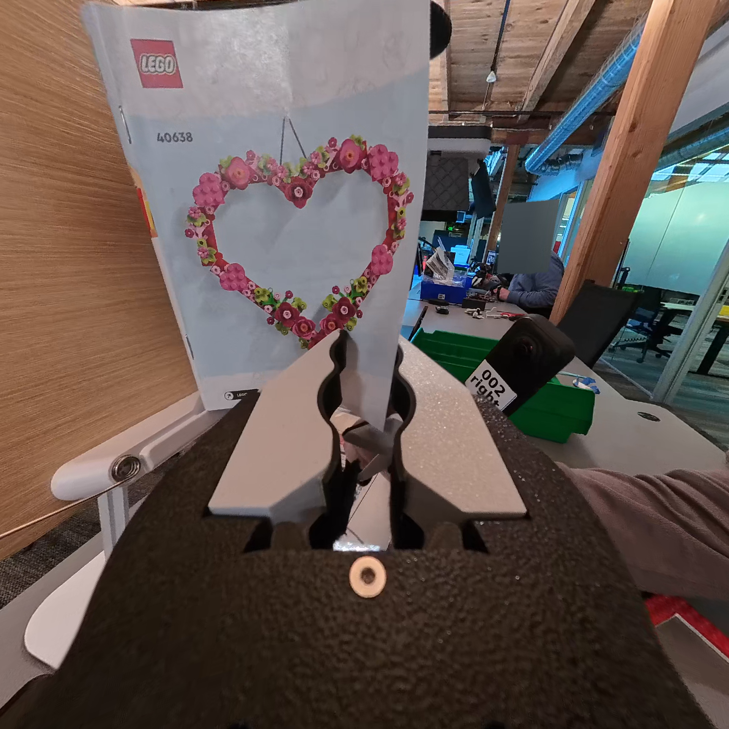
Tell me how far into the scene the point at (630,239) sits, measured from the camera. Around 3580 mm
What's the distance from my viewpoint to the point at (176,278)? Around 147 mm
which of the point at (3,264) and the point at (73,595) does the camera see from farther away The point at (73,595)
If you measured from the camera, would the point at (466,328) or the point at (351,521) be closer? The point at (351,521)
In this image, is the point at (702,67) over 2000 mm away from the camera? Yes
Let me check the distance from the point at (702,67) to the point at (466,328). Around 4164 mm
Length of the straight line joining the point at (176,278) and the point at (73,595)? Around 259 mm
